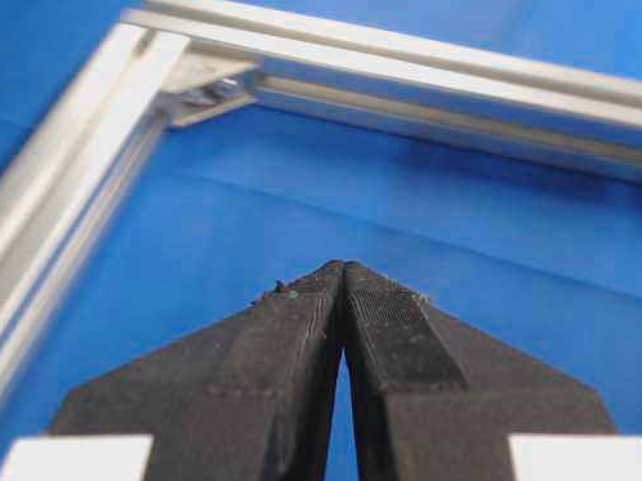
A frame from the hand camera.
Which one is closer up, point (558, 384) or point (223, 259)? Point (558, 384) is closer.
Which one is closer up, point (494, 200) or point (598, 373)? Point (598, 373) is closer.
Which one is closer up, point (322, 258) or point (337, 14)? Point (322, 258) is closer.
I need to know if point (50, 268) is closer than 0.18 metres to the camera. no
